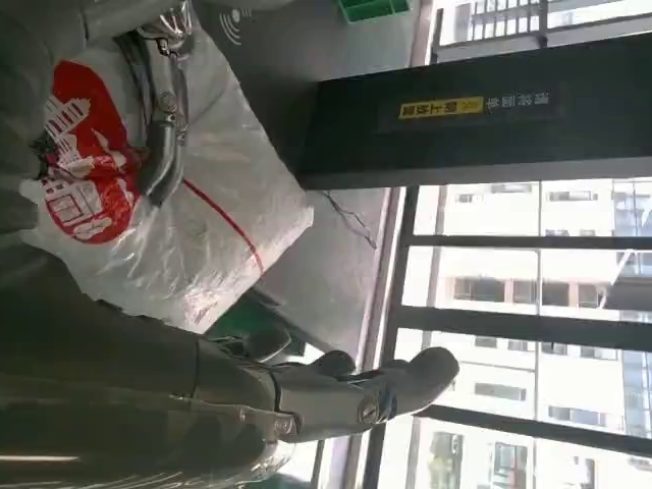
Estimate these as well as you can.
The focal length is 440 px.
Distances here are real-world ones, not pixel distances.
How far is it from pixel column 555, row 89 over to pixel column 554, row 78?
1.3 cm
Could you estimate how far pixel column 555, row 89 is from the camera?
42.8 cm
Tell which is farther away: pixel column 554, row 78 or pixel column 550, row 256.
pixel column 550, row 256
